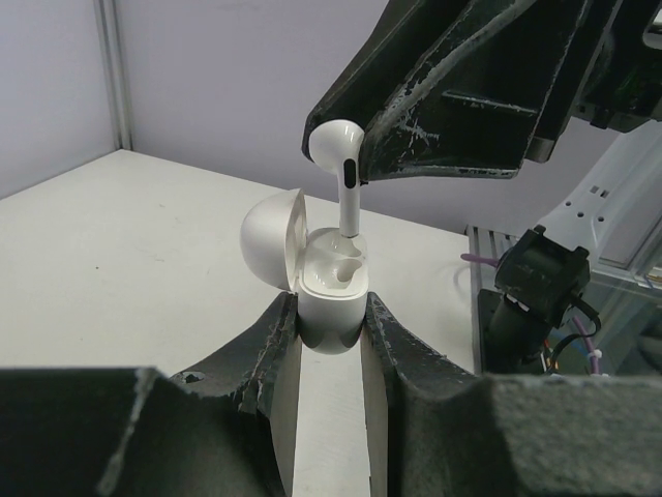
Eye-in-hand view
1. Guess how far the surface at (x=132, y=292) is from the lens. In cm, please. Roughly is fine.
Approximately 48 cm.
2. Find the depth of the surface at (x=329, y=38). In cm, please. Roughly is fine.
Looks like 66 cm.
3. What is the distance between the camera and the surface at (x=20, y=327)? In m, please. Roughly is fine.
0.41 m.
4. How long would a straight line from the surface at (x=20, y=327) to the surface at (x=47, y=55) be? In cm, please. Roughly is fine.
~47 cm
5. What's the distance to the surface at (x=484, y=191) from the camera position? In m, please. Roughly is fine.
It's about 0.73 m away.
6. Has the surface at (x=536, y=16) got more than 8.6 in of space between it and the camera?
no
